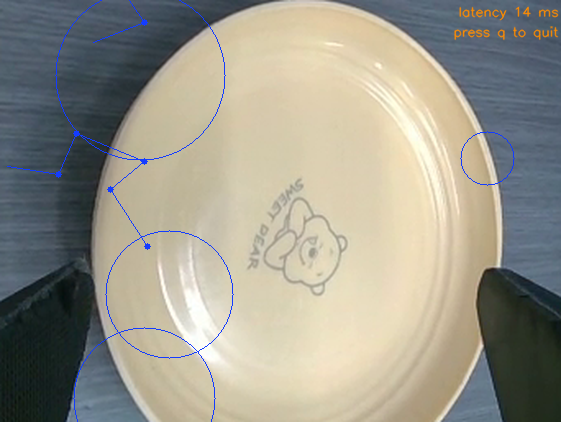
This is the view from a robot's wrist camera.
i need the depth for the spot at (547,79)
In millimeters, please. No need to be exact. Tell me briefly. I'd estimate 372 mm.
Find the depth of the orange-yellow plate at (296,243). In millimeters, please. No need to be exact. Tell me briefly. Depth: 280 mm.
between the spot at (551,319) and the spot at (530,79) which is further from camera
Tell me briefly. The spot at (530,79) is further away.
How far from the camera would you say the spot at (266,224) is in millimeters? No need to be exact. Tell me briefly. Approximately 273 mm.
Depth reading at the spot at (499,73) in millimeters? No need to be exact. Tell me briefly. The depth is 353 mm.
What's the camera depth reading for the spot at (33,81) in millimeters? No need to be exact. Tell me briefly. I'd estimate 240 mm.
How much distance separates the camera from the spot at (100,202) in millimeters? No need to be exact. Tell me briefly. Maybe 215 mm.
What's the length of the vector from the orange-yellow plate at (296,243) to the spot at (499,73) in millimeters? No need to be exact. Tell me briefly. ~164 mm
